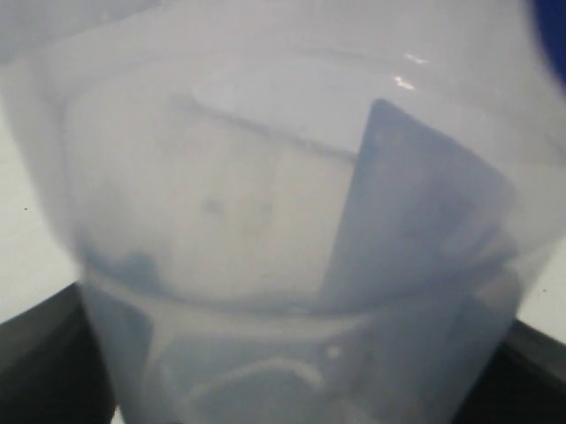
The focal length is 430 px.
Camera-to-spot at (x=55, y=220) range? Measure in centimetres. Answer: 23.6 centimetres.
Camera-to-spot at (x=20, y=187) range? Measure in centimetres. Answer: 25.4 centimetres.
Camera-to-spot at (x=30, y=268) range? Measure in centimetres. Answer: 20.6 centimetres.
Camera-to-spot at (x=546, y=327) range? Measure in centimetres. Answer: 19.6 centimetres.
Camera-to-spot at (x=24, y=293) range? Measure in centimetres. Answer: 19.5 centimetres.
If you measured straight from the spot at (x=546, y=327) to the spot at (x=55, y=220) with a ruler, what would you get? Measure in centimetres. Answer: Roughly 24.7 centimetres.
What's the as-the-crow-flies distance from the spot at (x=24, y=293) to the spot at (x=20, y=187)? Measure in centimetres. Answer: approx 8.5 centimetres
